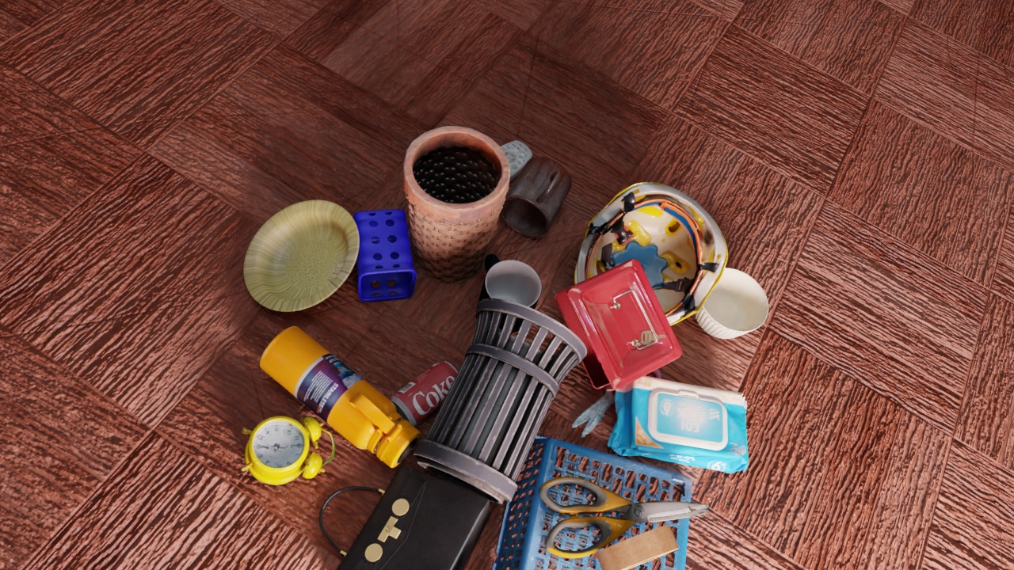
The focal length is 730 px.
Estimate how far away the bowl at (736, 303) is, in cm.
117.3
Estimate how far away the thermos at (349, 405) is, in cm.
97.6
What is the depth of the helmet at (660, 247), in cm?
114.1
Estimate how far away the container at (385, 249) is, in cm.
110.2
